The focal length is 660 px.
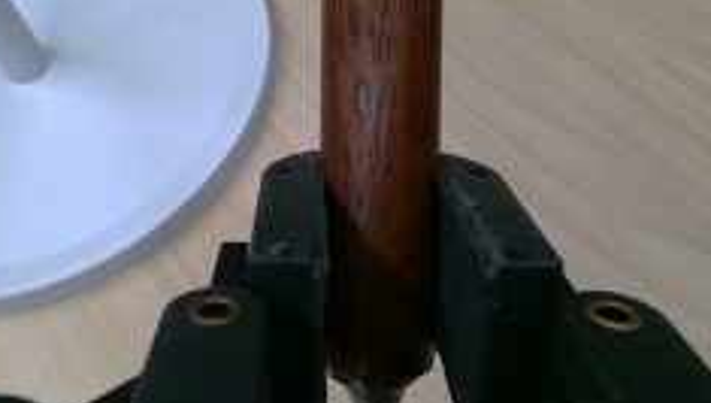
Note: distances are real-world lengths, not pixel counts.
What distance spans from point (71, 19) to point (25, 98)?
0.045m

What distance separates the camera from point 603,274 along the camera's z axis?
22.4cm

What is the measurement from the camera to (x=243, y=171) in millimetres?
250

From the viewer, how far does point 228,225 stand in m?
0.239

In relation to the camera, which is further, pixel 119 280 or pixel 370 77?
pixel 119 280

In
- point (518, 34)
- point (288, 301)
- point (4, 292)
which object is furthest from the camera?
point (518, 34)

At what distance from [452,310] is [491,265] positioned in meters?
0.014

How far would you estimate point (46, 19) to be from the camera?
0.923ft

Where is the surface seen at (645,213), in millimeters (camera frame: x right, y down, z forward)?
(100, 4, 235)

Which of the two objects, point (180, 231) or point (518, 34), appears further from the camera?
point (518, 34)

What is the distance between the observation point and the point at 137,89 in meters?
0.259

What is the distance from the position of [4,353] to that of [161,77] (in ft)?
0.387

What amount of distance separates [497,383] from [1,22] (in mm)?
239

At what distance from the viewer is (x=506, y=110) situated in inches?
10.17

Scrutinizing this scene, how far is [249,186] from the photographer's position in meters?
0.247

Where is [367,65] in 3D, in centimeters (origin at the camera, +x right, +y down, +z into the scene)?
(0.1, -1.6, 7.8)

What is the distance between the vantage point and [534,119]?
0.256 metres

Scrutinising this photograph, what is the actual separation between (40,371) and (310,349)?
18.1 cm

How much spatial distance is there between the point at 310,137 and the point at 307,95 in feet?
0.068

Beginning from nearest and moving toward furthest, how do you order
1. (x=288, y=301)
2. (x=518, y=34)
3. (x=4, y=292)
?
1. (x=288, y=301)
2. (x=4, y=292)
3. (x=518, y=34)

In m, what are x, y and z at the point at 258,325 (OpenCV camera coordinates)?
(-0.009, 0.012, 0.064)

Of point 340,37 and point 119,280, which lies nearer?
point 340,37

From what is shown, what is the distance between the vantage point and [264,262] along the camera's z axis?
0.225 ft
